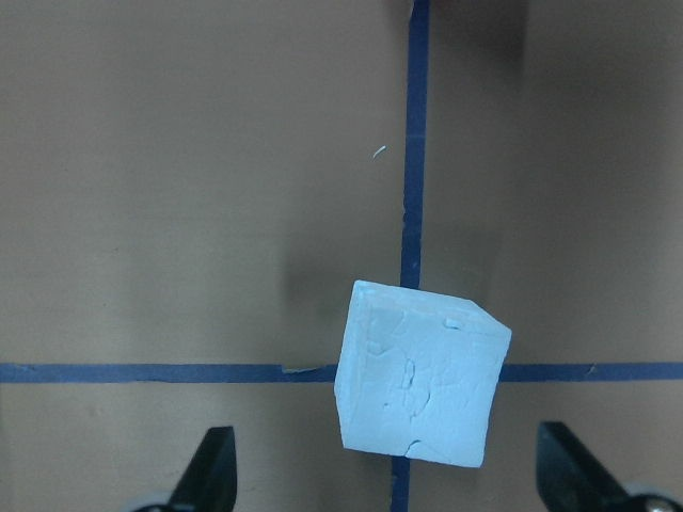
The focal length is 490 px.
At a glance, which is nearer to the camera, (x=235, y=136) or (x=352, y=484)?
(x=235, y=136)

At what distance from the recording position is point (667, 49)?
0.24 m

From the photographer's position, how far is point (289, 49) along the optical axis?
0.764 ft

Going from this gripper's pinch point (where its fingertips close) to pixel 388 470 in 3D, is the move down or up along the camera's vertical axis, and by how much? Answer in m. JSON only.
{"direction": "down", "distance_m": 0.057}

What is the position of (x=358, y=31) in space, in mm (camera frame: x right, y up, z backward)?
(6, 107, -234)

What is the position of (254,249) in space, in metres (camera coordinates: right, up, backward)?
(-0.044, 0.004, -0.245)

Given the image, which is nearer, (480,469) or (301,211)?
(301,211)

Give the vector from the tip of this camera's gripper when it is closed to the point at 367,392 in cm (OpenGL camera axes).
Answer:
(-0.3, 0.4, -3.6)

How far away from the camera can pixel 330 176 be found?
0.24 meters

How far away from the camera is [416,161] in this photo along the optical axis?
0.799 ft

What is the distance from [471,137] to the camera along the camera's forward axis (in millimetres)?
243

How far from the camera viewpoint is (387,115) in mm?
240

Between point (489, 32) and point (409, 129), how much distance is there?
0.195ft

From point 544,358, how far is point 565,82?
14.1 cm

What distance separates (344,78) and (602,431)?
232mm

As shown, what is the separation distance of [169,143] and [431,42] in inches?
5.28

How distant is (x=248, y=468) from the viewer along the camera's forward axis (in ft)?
0.85

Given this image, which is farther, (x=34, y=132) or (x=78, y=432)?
(x=78, y=432)

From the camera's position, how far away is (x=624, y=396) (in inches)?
10.55

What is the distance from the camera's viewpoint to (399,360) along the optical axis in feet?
0.64

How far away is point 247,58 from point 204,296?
11.6 cm

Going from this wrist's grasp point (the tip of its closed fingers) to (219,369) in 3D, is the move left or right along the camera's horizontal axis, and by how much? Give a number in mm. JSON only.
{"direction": "left", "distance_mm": 76}

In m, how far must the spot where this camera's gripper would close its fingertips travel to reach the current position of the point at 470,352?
0.06

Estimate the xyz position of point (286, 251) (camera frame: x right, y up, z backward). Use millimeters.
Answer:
(-29, 3, -246)

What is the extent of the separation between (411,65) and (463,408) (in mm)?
158
